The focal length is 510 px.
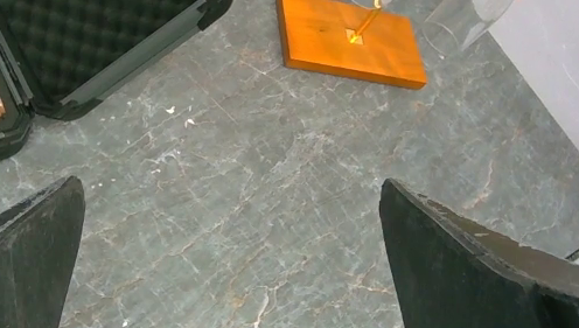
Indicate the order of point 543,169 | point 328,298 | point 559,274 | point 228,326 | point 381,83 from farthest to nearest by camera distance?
point 543,169
point 381,83
point 328,298
point 228,326
point 559,274

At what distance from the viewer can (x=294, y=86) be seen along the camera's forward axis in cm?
64.0

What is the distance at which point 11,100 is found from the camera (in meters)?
0.42

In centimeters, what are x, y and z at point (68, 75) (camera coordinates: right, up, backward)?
(-20.4, 8.2, -44.3)

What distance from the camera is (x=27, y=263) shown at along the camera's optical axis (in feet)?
0.34

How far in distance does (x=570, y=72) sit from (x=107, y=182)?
739mm

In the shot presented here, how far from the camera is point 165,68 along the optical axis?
56.8cm

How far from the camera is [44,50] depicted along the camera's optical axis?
44.8cm

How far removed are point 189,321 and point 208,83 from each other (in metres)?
0.27

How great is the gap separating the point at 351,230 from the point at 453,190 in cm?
17.4

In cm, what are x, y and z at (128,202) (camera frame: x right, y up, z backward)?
(-15.7, -3.8, -48.4)

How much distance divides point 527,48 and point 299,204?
0.54 meters

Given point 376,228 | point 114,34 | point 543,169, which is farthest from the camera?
point 543,169

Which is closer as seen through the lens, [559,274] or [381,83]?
[559,274]

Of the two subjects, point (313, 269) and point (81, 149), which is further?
point (313, 269)

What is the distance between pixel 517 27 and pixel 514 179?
0.980 ft

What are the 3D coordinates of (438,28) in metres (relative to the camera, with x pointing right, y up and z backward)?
(0.237, 0.219, -0.822)

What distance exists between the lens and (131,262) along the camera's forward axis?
462mm

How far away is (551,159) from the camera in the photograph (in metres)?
0.79

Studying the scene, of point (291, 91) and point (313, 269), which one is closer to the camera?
point (313, 269)

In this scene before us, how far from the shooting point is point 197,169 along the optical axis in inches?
20.92

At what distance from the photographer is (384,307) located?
0.56m
